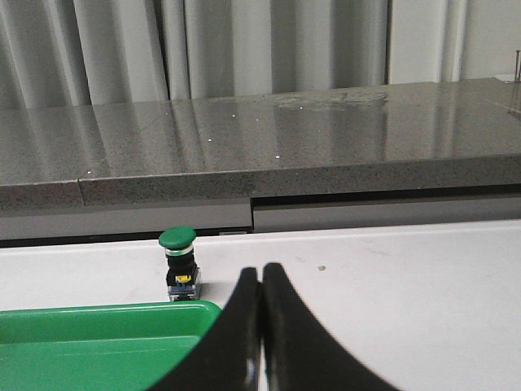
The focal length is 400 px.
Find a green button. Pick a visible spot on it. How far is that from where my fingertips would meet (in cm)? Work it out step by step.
Where the fingertips would meet: at (268, 296), depth ≈ 11.7 cm
Green button: at (176, 238), depth ≈ 41.1 cm
Ahead = object depth - fingertip depth = 41.1 - 11.7 = 29.4 cm
Right of the fingertips ≈ -8.7 cm
Down from the fingertips ≈ 2.1 cm
Straight-line distance = √(ahead² + right² + down²) = √(29.4² + (-8.7)² + 2.1²) = 30.7 cm
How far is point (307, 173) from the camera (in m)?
0.520
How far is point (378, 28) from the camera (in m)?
1.033
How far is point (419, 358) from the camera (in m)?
0.345
